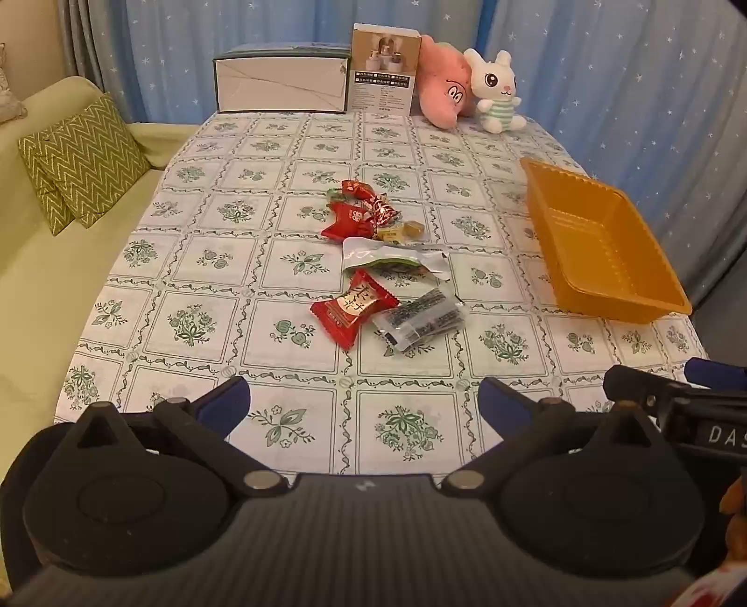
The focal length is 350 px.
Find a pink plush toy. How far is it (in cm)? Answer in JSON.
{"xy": [444, 72], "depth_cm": 61.1}
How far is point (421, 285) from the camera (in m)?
0.37
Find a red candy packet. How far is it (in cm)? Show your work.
Location: (341, 314)
Endpoints: (326, 330), (378, 284)
Size in the image = √((378 - 326)² + (330 - 284)²) = 69 px
Physical size ≈ 6.4 cm
Distance = focal length · physical size / size in the image = 350 · 6.4 / 69 = 32.5 cm
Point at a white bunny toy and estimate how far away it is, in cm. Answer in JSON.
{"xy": [494, 81], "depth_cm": 58.2}
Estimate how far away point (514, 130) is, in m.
0.67
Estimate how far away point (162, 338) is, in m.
0.29
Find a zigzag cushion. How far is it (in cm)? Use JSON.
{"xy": [89, 154], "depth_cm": 82.3}
